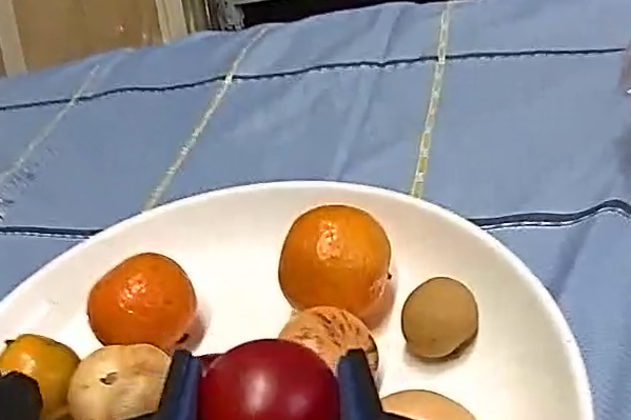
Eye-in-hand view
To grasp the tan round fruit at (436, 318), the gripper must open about 2.8 centimetres.
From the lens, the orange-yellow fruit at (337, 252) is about 23.5 centimetres away.
